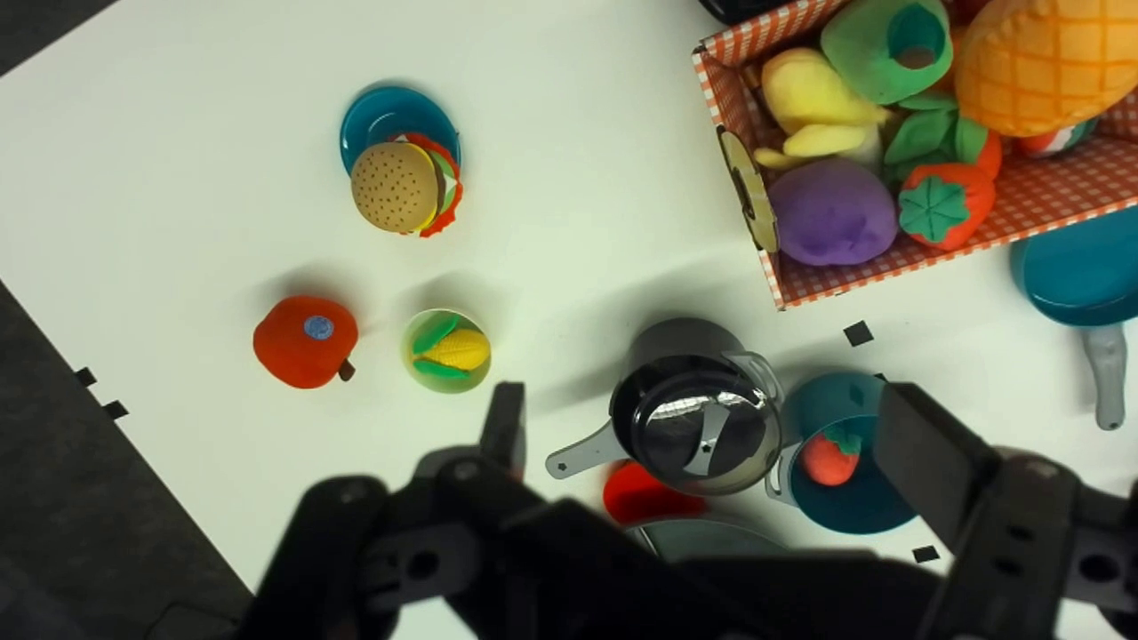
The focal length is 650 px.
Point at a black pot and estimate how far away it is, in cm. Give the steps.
Pixel: (680, 343)
Edges: (660, 479), (680, 318)
Apparent size = sqrt((680 - 660)^2 + (479 - 318)^2) = 162 px
True size ≈ 12.9 cm
Depth = focal length * true size / apparent size = 650 * 12.9 / 162 = 51.8 cm
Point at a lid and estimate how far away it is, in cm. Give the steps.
Pixel: (676, 444)
Edges: (630, 432), (780, 432)
Apparent size = 780 - 630 = 150 px
True size ≈ 11.2 cm
Depth = focal length * true size / apparent size = 650 * 11.2 / 150 = 48.5 cm
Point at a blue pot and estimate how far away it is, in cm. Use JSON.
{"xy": [854, 501], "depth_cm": 55.4}
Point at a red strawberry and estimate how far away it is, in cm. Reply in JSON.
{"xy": [828, 460], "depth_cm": 53.9}
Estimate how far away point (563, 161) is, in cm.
51.8
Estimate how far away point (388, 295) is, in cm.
58.4
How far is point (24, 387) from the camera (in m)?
1.862
